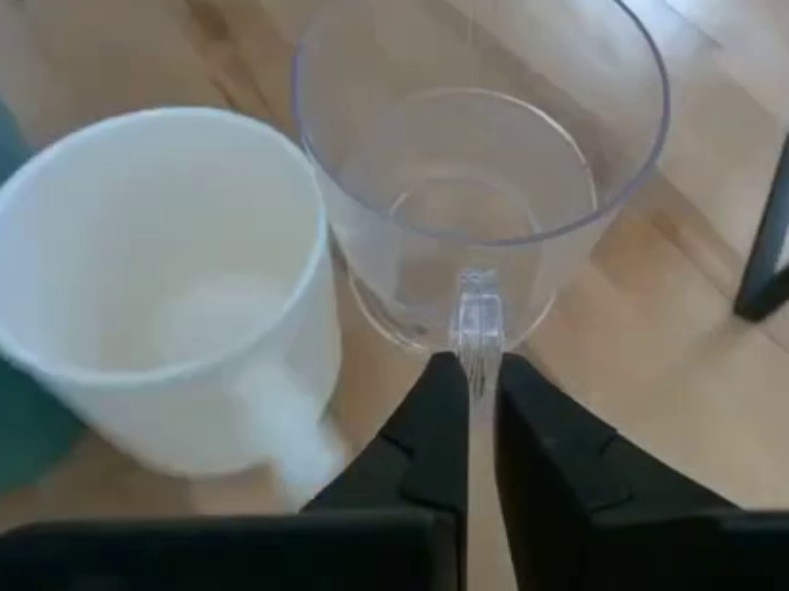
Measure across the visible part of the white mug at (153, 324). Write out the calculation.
Actual size ≈ 11.3 cm
Endpoints: (146, 112), (158, 469)
Apparent size = sqrt((158 - 146)^2 + (469 - 112)^2) = 357 px
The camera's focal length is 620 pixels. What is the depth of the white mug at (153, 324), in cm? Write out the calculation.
Depth = focal length * actual size / apparent size = 620 * 11.3 / 357 = 19.6 cm
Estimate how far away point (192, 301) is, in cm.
22.0
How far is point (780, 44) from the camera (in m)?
0.32
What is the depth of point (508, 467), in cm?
9.0
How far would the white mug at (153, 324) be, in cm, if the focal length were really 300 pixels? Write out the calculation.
Depth = focal length * actual size / apparent size = 300 * 11.3 / 357 = 9.5 cm
